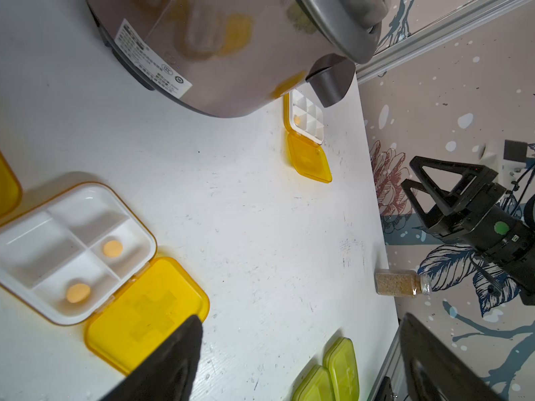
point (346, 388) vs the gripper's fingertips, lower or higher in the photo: lower
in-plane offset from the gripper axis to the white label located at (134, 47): left: 11.3 centimetres, then up: 10.3 centimetres
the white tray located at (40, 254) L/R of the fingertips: left
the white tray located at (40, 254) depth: 13.4 centimetres
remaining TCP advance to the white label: 11.8 centimetres
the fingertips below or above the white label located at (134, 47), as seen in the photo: below
